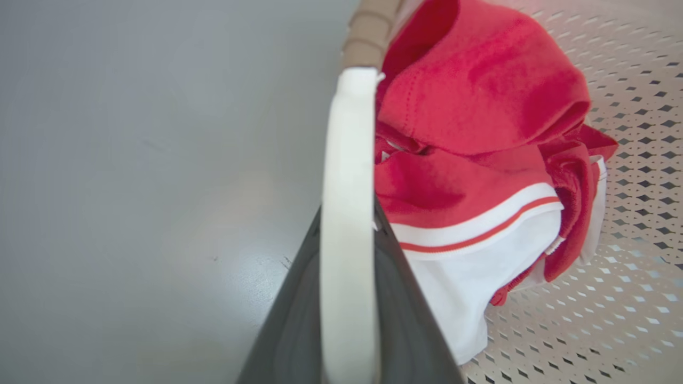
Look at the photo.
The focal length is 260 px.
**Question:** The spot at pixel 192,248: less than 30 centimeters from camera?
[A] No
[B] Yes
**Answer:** B

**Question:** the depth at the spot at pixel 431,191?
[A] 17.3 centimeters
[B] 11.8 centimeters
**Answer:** B

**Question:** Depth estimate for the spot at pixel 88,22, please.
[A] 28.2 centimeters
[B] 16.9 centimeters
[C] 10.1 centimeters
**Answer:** B

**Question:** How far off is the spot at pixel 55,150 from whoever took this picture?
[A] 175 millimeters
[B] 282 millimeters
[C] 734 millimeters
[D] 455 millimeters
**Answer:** A

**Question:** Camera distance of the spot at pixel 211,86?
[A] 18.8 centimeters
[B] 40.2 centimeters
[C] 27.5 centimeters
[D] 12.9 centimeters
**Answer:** A

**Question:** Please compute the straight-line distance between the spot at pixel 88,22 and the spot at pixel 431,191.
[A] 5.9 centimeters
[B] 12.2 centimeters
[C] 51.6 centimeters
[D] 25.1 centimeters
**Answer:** D

